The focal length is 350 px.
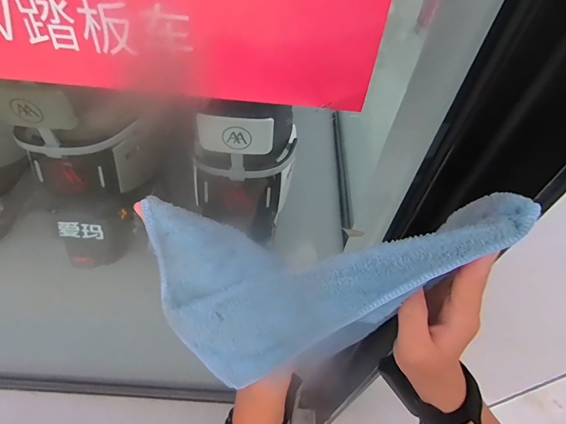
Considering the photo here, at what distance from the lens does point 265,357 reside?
0.903 feet

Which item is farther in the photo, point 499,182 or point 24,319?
point 24,319

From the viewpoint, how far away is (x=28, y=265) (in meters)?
1.68

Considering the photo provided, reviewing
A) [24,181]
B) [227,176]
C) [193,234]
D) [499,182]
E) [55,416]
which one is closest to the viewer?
[193,234]

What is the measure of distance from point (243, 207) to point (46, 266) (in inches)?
46.89

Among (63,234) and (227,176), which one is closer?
(227,176)

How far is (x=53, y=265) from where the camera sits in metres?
1.70

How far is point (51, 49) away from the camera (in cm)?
34.8

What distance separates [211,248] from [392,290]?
14.1 centimetres

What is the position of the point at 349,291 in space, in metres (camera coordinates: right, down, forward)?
(0.051, 0.060, 0.261)

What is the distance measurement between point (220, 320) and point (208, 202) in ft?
3.18

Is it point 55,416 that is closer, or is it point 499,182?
point 499,182

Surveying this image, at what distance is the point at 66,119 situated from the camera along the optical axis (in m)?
1.02

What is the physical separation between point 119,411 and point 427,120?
144.9 centimetres

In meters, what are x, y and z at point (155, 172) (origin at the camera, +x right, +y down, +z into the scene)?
(-0.550, -0.171, 1.486)

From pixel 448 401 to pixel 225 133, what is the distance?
80.1cm

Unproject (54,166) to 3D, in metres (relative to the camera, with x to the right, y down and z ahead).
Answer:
(-0.791, -0.159, 1.199)

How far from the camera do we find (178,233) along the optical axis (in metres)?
0.27

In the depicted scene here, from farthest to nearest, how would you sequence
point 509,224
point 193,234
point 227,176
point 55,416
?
point 55,416, point 227,176, point 193,234, point 509,224

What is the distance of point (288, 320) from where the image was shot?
0.865ft

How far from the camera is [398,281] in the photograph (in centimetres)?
25.5

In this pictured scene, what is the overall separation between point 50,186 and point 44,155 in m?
0.16

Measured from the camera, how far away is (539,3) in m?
0.29
